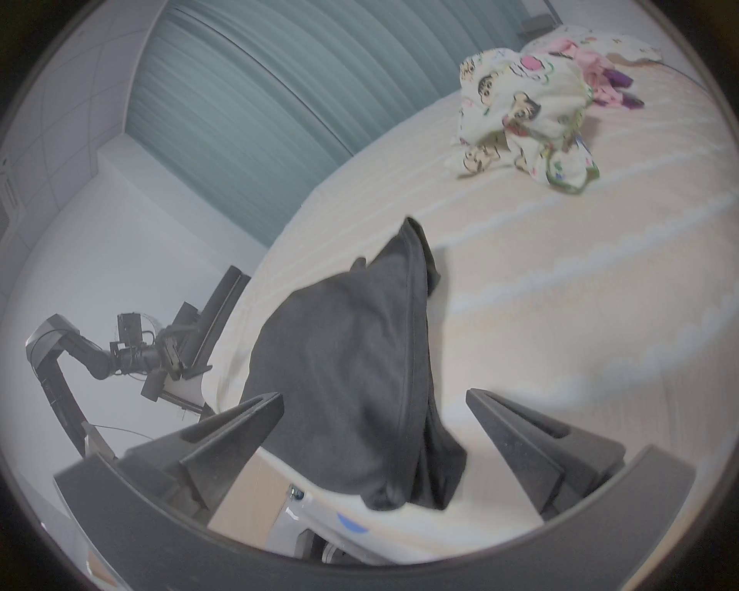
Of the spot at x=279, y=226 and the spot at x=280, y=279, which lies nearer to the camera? The spot at x=280, y=279.
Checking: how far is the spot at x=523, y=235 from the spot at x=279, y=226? 237 centimetres.
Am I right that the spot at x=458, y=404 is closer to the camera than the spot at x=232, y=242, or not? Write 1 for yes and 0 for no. 1
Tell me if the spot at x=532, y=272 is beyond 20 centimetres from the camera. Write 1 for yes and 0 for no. 0
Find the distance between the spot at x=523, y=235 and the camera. 13 centimetres.
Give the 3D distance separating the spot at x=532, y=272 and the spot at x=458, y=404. 10 centimetres.
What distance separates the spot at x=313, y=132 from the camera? 123 centimetres.
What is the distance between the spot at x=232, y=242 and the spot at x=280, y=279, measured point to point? 216 centimetres.
